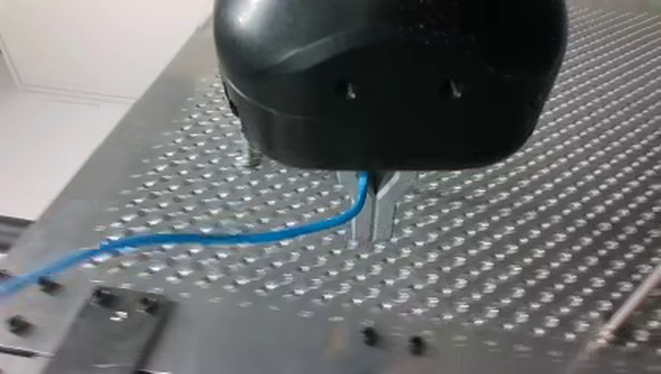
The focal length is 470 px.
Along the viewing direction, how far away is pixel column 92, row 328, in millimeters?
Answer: 287 millimeters
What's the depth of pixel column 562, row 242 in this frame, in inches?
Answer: 14.5 inches
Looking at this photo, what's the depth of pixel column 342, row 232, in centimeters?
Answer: 36.2 centimeters
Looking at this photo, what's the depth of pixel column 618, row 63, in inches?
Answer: 23.7 inches
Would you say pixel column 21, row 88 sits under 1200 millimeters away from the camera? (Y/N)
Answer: N
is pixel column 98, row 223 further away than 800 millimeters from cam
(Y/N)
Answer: N
